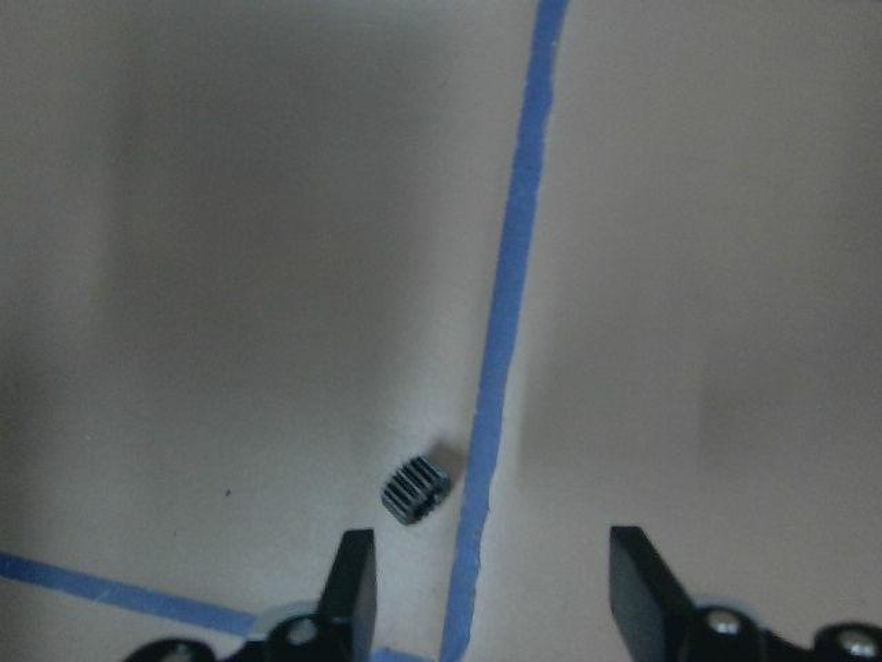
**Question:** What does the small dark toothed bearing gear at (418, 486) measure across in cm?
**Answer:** 2.3 centimetres

